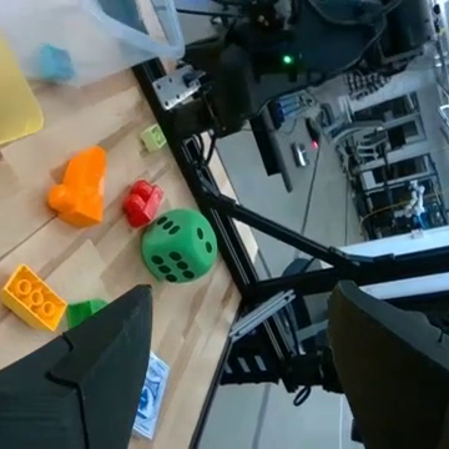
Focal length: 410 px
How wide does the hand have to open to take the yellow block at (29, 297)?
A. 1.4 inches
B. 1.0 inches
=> A. 1.4 inches
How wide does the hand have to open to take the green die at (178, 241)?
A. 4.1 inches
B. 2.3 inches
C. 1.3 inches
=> A. 4.1 inches
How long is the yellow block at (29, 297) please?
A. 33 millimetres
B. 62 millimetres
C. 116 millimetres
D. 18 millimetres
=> B. 62 millimetres
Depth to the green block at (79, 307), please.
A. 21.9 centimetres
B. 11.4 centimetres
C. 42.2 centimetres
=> C. 42.2 centimetres
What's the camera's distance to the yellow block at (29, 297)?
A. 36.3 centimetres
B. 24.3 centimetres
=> A. 36.3 centimetres
